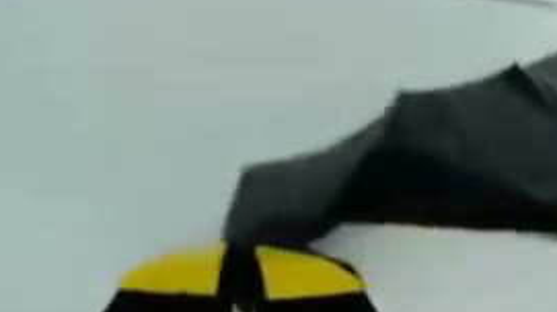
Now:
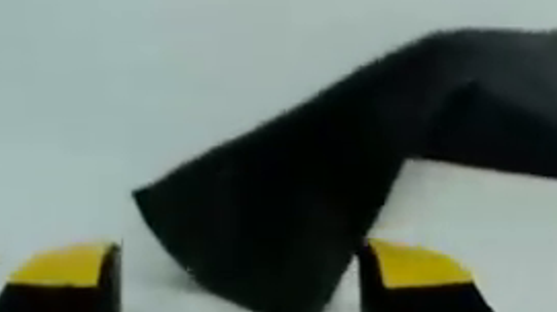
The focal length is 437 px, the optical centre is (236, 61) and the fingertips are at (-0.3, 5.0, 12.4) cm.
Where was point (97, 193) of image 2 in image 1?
[69, 245]
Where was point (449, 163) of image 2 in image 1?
[381, 224]
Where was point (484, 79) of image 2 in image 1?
[409, 141]
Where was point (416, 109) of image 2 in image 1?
[344, 171]
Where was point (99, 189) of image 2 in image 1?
[70, 241]
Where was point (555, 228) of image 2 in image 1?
[485, 278]
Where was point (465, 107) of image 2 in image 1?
[393, 170]
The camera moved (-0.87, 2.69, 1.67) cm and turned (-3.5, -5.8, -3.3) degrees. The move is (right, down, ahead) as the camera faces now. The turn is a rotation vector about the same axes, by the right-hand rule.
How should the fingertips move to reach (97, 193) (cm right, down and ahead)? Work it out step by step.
Same point in image 1: (69, 245)
Lens distortion: too large to triangulate
Depth ≈ 15.9 cm
Right of the camera ≈ -5.4 cm
Down from the camera ≈ 5.2 cm
From the fingertips = (right, down, depth) − fingertips = (-5.4, 5.2, 15.9) − (-0.3, 5.0, 12.4) = (-5.1, 0.2, 3.5) cm
Would closing now pinch that exact spot? no
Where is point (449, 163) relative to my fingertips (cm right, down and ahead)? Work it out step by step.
Same point in image 1: (381, 224)
Lens distortion: too large to triangulate
Depth ≈ 16.8 cm
Right of the camera ≈ 9.1 cm
Down from the camera ≈ 4.4 cm
From the fingertips = (right, down, depth) − fingertips = (9.1, 4.4, 16.8) − (-0.3, 5.0, 12.4) = (9.4, -0.6, 4.4) cm
Would closing now pinch that exact spot? no
